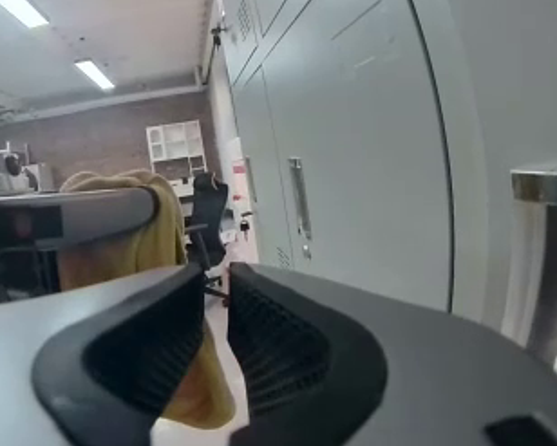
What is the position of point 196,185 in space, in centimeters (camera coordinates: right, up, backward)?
(-73.8, 32.5, -239.4)

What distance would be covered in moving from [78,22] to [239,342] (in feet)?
10.831

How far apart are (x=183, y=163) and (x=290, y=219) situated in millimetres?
4077

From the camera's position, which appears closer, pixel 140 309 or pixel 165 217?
pixel 140 309

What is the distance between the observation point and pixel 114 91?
3431 mm

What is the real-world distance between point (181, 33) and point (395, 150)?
3.638m

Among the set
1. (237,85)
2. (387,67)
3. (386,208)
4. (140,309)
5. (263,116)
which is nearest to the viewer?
(140,309)

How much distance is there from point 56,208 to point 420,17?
22.6 cm

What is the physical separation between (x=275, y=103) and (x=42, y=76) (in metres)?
4.549

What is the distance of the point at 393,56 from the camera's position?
144 mm

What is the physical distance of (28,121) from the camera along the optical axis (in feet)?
10.732

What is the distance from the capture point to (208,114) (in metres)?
4.009

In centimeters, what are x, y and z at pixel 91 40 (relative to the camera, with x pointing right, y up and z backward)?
(-218.3, 206.9, -221.9)

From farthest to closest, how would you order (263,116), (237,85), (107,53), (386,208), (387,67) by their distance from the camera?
(107,53)
(237,85)
(263,116)
(386,208)
(387,67)

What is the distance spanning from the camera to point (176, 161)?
406.8cm

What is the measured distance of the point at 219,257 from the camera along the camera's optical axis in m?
2.253

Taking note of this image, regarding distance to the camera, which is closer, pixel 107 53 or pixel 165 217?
pixel 165 217

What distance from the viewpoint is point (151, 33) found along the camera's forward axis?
8.154 feet

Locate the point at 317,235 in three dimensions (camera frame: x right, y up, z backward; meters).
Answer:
(0.046, -0.015, -0.338)

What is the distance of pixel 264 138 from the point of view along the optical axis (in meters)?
0.448

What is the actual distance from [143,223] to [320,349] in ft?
0.427

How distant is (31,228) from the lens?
12.1 centimetres
